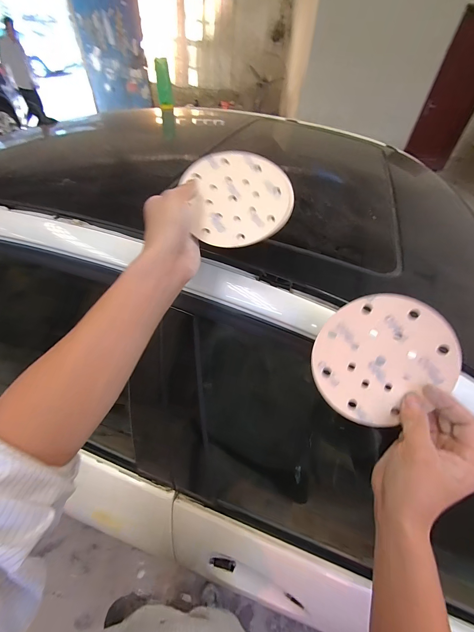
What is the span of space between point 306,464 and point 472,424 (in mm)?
619

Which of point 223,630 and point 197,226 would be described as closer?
point 197,226

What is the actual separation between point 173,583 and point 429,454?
54.08 inches

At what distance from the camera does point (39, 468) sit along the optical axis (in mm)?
227

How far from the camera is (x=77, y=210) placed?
1293 millimetres

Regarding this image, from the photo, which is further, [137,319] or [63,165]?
[63,165]

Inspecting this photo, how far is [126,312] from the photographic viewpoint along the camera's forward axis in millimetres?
273

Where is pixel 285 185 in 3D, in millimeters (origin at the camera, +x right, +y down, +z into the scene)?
(65, -175, 369)

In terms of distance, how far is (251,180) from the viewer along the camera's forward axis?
37.5 centimetres

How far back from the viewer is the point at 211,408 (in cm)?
72.8

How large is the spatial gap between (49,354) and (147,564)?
1368 mm

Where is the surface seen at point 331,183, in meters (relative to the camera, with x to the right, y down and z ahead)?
(0.232, -0.323, 0.673)

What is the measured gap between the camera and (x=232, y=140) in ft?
3.160

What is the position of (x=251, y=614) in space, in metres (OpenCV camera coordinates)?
(0.057, 1.187, 1.099)

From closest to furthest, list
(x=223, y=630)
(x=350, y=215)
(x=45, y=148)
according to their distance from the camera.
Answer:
1. (x=223, y=630)
2. (x=350, y=215)
3. (x=45, y=148)

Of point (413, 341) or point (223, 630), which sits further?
point (223, 630)

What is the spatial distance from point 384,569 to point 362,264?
414 mm

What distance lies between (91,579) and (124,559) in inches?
5.90

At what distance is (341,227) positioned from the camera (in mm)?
550

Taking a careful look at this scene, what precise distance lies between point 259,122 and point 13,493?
128.1cm

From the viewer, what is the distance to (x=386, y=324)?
0.999 feet

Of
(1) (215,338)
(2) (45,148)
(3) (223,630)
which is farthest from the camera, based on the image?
(2) (45,148)

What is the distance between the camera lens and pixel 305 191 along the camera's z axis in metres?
0.615
